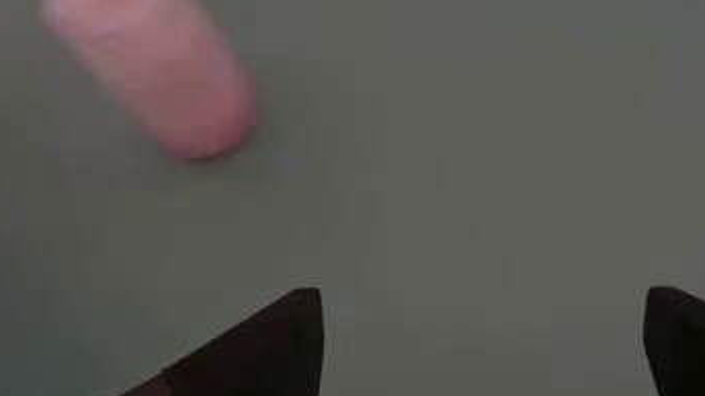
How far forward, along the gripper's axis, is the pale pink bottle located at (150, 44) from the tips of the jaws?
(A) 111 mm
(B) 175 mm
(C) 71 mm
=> C
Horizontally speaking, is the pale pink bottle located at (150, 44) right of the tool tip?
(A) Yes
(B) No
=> B
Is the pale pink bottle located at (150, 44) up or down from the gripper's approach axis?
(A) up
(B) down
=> A
